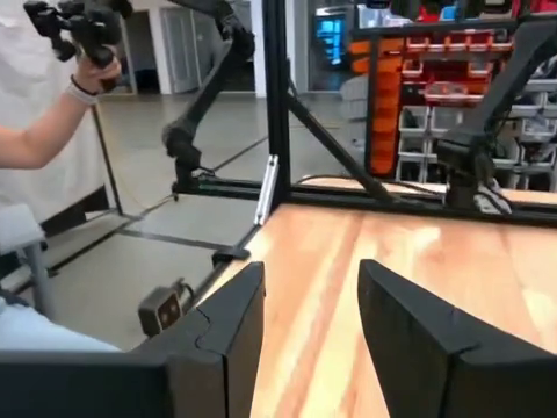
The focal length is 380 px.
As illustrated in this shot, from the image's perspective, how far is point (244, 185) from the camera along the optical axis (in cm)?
89.5

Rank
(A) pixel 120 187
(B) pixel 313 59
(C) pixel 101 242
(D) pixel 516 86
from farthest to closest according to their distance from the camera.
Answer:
(B) pixel 313 59
(A) pixel 120 187
(C) pixel 101 242
(D) pixel 516 86

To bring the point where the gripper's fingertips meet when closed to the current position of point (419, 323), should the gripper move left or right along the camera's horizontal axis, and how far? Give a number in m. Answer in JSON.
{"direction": "right", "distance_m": 0.018}

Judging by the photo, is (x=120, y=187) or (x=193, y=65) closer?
(x=120, y=187)

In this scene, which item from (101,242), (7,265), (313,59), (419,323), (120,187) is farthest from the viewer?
(313,59)

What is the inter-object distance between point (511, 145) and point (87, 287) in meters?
2.453

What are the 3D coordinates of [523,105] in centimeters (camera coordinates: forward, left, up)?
(194.7, -125.3, 53.0)

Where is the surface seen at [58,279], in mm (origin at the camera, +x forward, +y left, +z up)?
(2072, 1232, -393)

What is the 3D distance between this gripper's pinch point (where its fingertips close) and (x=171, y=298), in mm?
398

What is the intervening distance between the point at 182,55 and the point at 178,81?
380mm

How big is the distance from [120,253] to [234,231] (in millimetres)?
736

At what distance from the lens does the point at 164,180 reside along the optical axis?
3367mm

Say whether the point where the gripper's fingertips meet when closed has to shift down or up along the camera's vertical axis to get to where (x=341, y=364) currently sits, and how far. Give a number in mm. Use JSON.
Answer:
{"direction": "down", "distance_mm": 154}

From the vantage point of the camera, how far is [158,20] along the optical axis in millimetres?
5186

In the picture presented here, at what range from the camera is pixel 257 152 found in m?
3.804

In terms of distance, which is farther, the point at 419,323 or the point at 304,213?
the point at 304,213

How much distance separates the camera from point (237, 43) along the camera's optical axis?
813 mm

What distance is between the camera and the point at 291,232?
71.1 cm

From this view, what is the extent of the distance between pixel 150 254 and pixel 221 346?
238.4cm

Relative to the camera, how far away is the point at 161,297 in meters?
0.462

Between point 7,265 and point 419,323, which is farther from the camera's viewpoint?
point 7,265

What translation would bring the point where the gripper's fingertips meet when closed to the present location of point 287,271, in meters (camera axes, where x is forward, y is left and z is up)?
(0.487, -0.005, -0.078)

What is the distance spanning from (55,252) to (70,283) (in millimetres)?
383

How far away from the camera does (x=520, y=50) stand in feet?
2.227

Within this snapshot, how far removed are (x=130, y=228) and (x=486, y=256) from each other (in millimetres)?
2477

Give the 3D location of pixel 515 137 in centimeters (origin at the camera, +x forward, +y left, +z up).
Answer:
(205.5, -127.9, 38.5)

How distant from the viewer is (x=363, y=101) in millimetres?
2729
